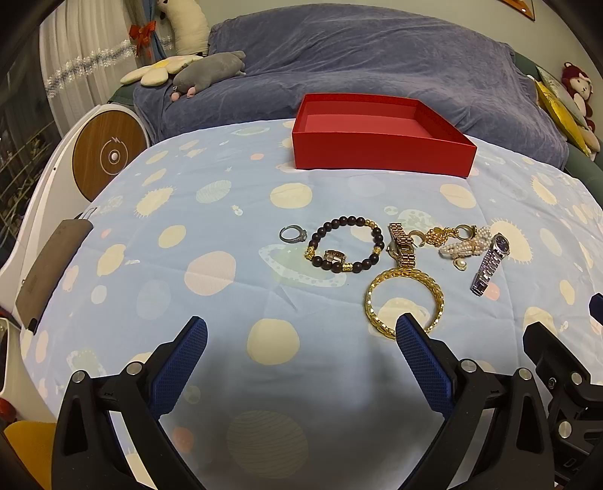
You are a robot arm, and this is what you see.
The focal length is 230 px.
Measured from the camera, point (460,138) is 24.7 centimeters away.
The distance from the camera to point (185,68) is 77.5 centimeters.
Seen from the camera, point (355,138) lies at a depth of 23.7 centimeters.
Point (465,106) appears at a camera distance of 61.9 centimeters.
